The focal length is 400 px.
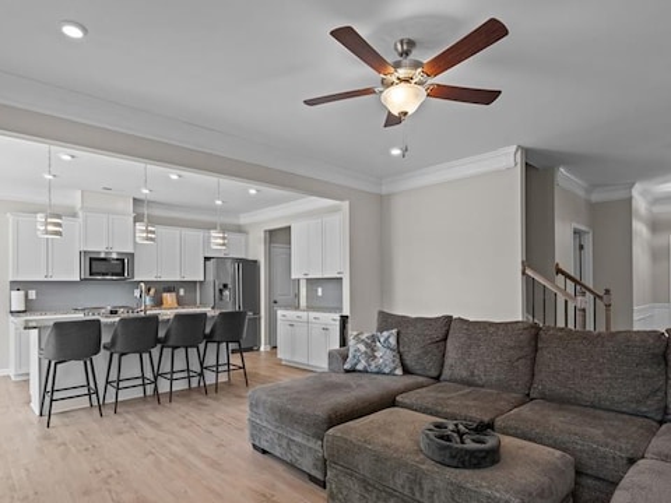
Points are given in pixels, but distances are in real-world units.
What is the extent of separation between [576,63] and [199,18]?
94.0 inches

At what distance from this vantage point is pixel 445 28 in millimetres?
2351

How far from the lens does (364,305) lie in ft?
18.1

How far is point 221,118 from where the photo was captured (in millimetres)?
3550

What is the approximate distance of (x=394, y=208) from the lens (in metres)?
5.69

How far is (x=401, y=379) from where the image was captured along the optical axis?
3.35 metres

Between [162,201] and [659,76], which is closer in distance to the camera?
[659,76]

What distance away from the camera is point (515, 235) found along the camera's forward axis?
14.6 ft

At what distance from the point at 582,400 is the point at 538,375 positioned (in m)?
0.30

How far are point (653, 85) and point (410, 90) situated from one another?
2066 millimetres

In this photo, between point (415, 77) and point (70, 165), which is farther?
point (70, 165)

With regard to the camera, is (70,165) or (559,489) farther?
(70,165)

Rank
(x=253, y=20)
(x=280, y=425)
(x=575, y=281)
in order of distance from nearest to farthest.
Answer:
(x=253, y=20)
(x=280, y=425)
(x=575, y=281)

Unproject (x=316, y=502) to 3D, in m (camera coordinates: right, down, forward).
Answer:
(-0.12, 1.53, 2.40)

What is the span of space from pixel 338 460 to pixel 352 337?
5.43ft

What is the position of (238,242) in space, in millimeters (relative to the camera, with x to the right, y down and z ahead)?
(-1969, -173, 8003)

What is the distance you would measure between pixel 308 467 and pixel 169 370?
2.86 metres

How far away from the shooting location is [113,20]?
2.16 metres

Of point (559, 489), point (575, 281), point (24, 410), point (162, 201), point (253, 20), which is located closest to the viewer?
point (559, 489)

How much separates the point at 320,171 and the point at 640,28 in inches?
126

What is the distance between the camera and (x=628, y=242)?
242 inches

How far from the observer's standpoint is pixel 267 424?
9.61ft

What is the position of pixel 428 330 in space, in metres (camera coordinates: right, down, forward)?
(0.81, 0.71, 3.61)
